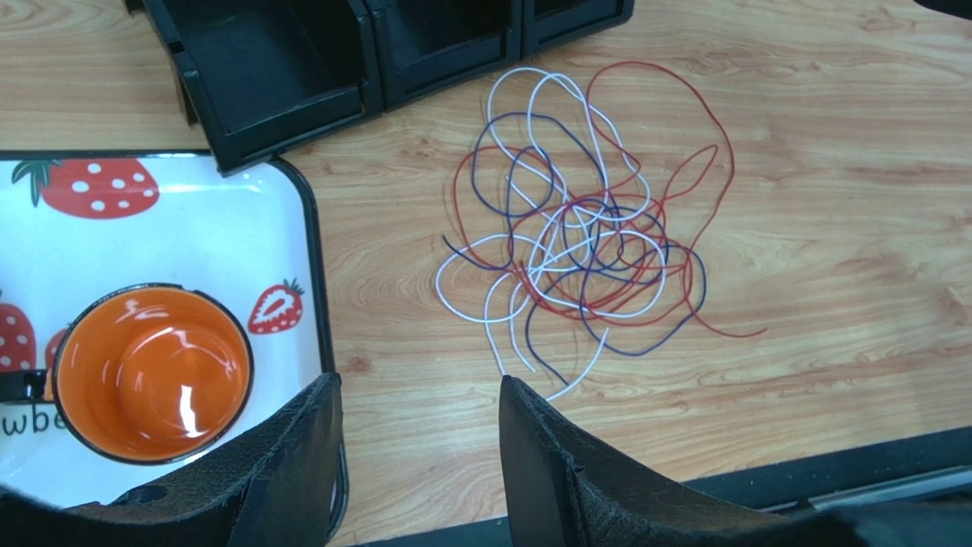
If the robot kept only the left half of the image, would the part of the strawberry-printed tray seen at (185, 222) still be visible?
yes
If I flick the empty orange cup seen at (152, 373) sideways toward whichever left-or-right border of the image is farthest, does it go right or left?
right
